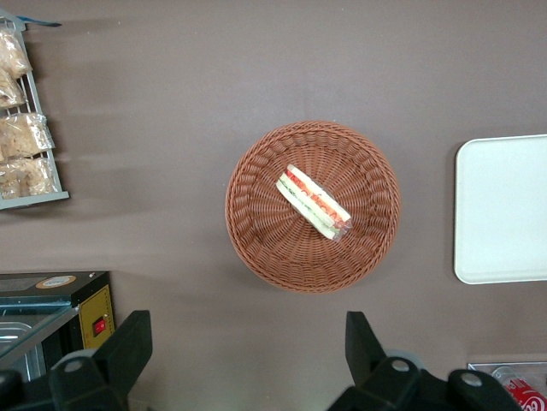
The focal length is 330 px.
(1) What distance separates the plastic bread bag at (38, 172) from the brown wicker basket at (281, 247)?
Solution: Estimated: 44.5 cm.
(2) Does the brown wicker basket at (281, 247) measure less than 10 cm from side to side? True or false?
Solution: false
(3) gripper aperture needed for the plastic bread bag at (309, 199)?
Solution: Around 5.1 cm, I'd say.
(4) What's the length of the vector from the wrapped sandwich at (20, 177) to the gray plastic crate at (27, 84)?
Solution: About 16.6 cm, straight-line.
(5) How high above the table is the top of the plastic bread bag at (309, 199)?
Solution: Its top is 12.8 cm up.
